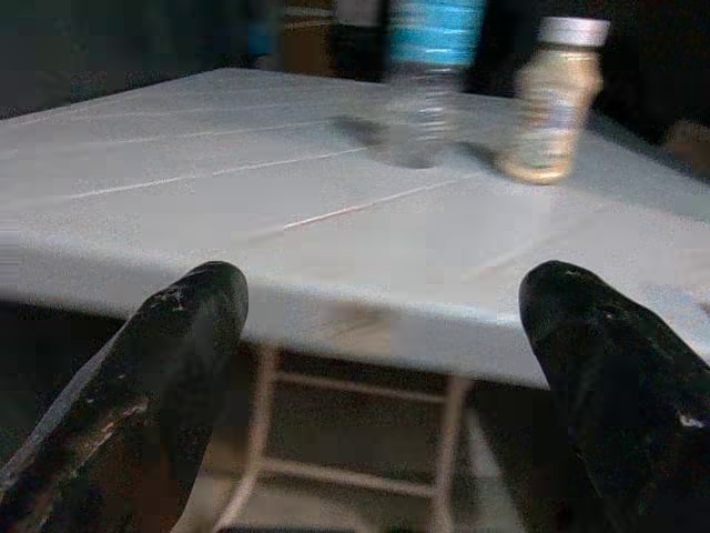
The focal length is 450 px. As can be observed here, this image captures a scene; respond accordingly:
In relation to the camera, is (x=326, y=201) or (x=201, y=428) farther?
(x=326, y=201)

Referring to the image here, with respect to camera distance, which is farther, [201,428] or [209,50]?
[209,50]

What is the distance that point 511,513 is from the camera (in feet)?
2.85

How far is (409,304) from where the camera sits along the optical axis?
214 millimetres

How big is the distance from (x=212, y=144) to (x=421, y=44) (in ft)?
0.63

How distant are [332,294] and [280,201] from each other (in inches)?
4.31

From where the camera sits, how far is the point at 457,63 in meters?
0.35

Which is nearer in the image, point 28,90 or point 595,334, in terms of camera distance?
point 595,334

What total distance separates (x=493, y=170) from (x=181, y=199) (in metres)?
0.25

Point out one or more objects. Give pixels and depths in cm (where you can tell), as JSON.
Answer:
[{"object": "water bottle", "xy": [427, 77]}, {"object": "beige bottle", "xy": [551, 100], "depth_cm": 36.0}]

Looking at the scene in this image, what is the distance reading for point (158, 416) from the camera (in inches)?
2.51

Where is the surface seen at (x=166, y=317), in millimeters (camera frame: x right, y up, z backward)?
(-31, -9, -73)

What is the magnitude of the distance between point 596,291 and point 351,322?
0.482 ft

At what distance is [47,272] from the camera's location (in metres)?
0.24

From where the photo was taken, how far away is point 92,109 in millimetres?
465

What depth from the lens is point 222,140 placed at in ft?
1.33

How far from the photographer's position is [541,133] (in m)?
0.37

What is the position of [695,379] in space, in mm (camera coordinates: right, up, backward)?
(46, -16, -62)
